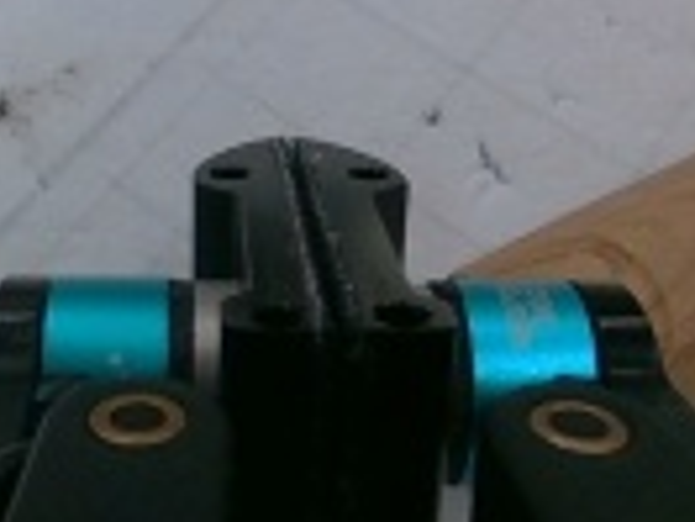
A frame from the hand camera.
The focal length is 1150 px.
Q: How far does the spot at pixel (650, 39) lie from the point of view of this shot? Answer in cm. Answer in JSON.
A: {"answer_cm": 15}
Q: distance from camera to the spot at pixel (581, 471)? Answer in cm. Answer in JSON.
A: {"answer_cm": 7}
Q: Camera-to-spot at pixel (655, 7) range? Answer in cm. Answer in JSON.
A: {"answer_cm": 15}
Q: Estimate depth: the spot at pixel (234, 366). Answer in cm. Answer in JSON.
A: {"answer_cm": 8}
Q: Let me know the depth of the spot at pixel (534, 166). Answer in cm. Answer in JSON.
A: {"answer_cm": 14}
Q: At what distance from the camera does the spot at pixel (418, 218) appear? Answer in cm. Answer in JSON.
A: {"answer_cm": 14}
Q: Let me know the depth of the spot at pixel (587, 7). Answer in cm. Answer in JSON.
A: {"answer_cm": 15}
